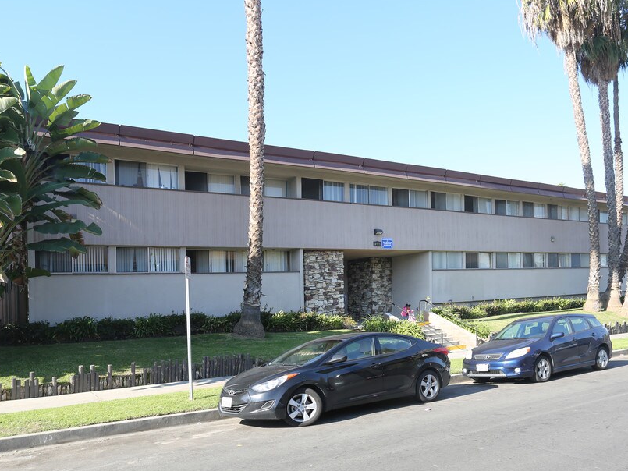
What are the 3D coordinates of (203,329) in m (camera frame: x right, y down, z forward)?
(-3.54, 3.01, 19.49)

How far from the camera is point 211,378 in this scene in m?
13.8

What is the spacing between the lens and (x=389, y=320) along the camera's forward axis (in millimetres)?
21842

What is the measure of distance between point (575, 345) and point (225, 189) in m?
13.0

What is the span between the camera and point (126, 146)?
62.5ft

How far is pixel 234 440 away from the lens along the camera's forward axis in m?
8.39

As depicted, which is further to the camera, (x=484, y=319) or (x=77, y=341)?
(x=484, y=319)

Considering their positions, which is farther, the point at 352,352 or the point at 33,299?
the point at 33,299

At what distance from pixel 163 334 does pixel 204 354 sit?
352cm

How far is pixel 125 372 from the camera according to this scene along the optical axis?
13332mm

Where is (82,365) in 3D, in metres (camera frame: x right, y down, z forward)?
(-5.10, 2.86, 13.39)

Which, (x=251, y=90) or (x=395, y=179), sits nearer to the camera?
(x=251, y=90)

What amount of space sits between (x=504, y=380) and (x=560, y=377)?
1367mm

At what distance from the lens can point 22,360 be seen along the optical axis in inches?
559

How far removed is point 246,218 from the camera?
22.1 m

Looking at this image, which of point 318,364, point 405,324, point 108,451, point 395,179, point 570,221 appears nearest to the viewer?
point 108,451

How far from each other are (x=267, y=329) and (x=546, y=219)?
64.4 feet

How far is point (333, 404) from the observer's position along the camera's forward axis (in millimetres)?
9504

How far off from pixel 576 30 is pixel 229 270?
18.8m

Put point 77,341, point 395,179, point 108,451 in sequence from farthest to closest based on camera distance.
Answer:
point 395,179, point 77,341, point 108,451

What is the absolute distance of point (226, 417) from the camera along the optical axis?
1004cm

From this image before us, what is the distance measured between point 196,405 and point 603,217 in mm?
34347

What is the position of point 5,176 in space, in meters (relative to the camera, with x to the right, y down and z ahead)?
(-5.83, -1.11, 11.58)
